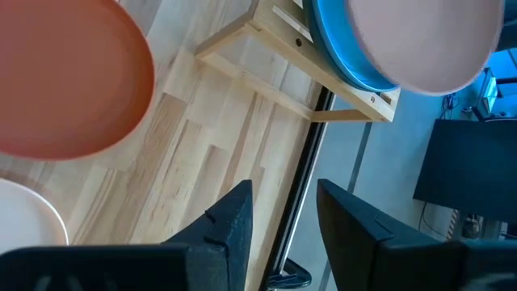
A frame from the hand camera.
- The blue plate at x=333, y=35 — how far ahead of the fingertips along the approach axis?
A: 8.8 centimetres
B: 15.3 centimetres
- B: 15.3 centimetres
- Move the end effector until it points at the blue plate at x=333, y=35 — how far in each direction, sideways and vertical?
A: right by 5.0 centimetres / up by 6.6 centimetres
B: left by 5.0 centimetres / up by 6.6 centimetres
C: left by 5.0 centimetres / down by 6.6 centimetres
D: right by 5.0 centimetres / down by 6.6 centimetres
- A: right by 5.0 centimetres / up by 6.6 centimetres
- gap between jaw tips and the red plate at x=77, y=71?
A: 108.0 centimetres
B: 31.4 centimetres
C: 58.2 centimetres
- B: 31.4 centimetres
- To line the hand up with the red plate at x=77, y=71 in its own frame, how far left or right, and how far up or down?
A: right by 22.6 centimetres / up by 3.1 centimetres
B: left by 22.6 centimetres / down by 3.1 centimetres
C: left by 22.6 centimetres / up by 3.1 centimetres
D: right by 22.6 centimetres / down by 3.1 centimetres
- C: left by 22.6 centimetres / up by 3.1 centimetres
